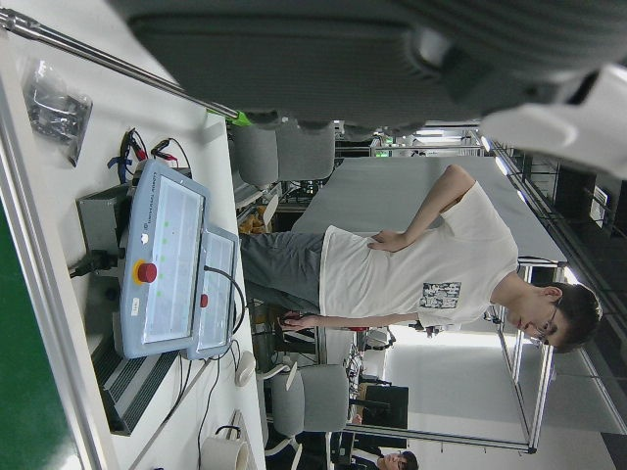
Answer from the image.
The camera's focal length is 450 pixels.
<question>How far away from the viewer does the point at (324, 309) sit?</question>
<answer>~1.49 metres</answer>
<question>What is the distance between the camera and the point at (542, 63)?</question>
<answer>~0.07 metres</answer>
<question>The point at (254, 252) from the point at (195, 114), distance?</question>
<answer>~0.65 metres</answer>
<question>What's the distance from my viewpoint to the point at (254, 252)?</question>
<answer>~1.57 metres</answer>
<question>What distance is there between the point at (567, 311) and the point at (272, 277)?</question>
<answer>~0.91 metres</answer>
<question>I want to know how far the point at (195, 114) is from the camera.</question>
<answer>~1.01 metres</answer>
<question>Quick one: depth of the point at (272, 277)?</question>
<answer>~1.54 metres</answer>
